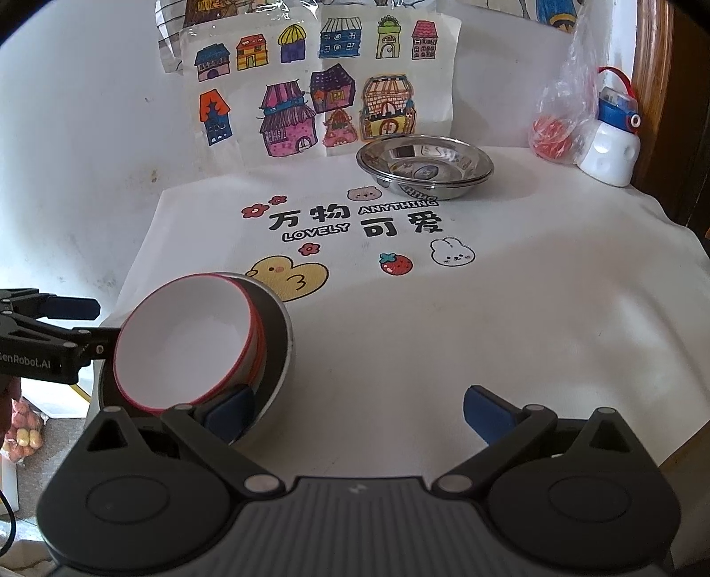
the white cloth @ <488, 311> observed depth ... 24.0 centimetres
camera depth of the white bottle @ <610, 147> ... 34.9 centimetres
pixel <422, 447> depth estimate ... 17.6 centimetres
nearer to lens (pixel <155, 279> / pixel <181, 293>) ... Pixel <181, 293>
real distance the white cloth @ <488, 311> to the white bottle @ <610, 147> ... 39.8 centimetres
